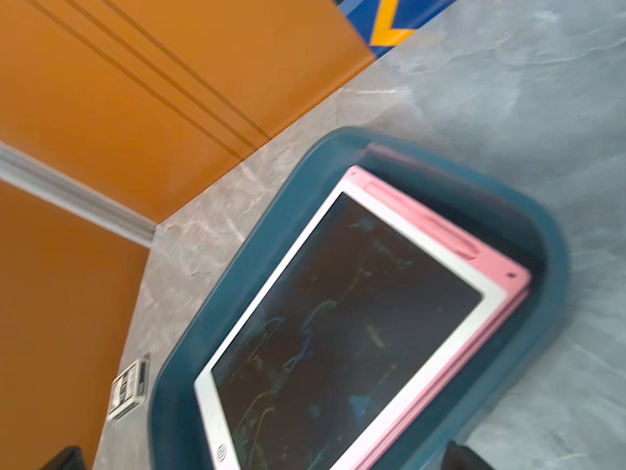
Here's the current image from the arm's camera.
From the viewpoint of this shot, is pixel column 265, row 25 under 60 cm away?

Yes

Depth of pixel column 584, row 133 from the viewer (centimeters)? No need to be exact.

The depth is 28 cm.

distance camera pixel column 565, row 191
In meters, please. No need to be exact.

0.27 m.

